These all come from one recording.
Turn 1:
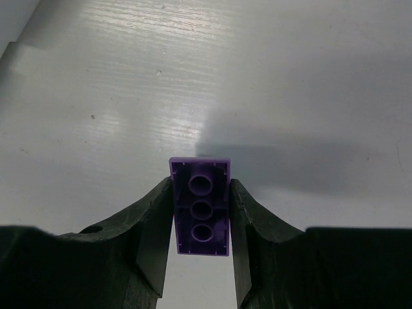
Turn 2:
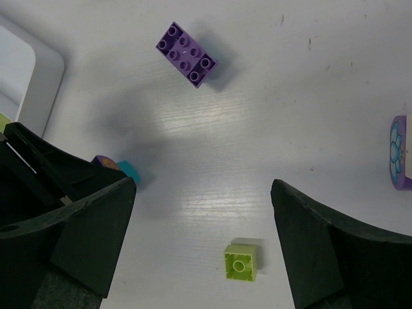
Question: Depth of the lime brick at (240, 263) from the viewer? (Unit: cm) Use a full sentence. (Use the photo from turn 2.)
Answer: The lime brick at (240, 263) sits 27.6 cm from the camera.

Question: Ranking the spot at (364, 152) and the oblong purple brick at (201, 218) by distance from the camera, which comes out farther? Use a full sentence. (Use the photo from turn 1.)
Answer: Ranking the spot at (364, 152) and the oblong purple brick at (201, 218) by depth, the farther comes out as the spot at (364, 152).

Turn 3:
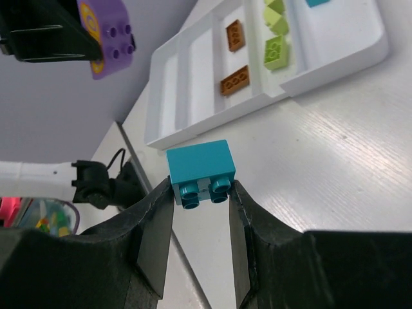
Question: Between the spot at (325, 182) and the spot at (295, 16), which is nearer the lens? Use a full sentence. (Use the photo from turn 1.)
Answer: Of the spot at (295, 16) and the spot at (325, 182), the camera is closer to the spot at (295, 16).

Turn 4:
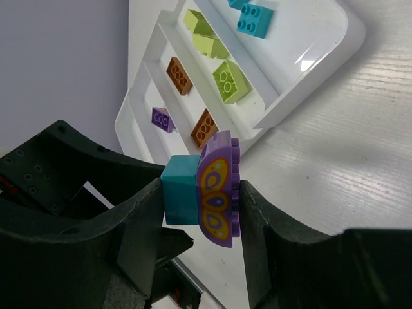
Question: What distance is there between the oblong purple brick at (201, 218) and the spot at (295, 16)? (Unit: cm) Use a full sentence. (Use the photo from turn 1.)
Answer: As the crow flies, the oblong purple brick at (201, 218) to the spot at (295, 16) is 12.7 cm.

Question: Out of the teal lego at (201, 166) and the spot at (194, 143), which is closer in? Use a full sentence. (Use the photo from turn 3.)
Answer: Of the teal lego at (201, 166) and the spot at (194, 143), nearest the camera position is the teal lego at (201, 166).

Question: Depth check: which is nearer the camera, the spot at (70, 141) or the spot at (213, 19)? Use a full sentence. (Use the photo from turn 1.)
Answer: Of the spot at (70, 141) and the spot at (213, 19), the one in front from the camera's view is the spot at (213, 19).

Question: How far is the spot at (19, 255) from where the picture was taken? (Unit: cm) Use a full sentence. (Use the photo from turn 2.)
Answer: The estimated depth of the spot at (19, 255) from the camera is 6.2 cm.

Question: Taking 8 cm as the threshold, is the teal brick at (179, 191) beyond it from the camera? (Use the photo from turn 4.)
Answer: Yes.

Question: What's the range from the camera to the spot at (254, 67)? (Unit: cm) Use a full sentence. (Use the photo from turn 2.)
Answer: The spot at (254, 67) appears at a camera distance of 26.1 cm.

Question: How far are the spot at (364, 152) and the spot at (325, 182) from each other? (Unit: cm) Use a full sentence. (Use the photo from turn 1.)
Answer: The spot at (364, 152) and the spot at (325, 182) sit about 3.1 cm from each other.

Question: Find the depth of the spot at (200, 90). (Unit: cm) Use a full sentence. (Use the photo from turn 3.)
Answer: The spot at (200, 90) sits 54.4 cm from the camera.

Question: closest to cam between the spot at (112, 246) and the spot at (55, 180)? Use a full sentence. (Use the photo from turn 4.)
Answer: Between the spot at (112, 246) and the spot at (55, 180), the lens is nearest to the spot at (112, 246).

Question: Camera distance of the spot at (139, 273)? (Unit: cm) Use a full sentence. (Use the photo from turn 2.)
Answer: The distance from the camera to the spot at (139, 273) is 34.3 cm.

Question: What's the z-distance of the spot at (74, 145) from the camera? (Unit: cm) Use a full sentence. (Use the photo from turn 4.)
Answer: The spot at (74, 145) appears at a camera distance of 18.2 cm.

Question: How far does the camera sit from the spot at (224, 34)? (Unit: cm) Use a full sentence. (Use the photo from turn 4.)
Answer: The estimated depth of the spot at (224, 34) from the camera is 31.9 cm.

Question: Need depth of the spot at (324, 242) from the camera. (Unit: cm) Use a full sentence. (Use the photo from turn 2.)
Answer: The spot at (324, 242) has a depth from the camera of 7.8 cm.

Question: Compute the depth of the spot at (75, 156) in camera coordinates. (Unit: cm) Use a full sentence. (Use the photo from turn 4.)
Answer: The camera is separated from the spot at (75, 156) by 18.2 cm.

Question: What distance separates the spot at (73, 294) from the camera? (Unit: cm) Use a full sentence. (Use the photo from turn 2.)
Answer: The depth at the spot at (73, 294) is 8.7 cm.

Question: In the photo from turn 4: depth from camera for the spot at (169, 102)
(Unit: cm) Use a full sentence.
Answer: Relative to the camera, the spot at (169, 102) sits at a depth of 43.6 cm.

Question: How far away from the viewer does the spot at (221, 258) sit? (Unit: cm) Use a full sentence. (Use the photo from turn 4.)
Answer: The camera's distance to the spot at (221, 258) comes out to 42.0 cm.

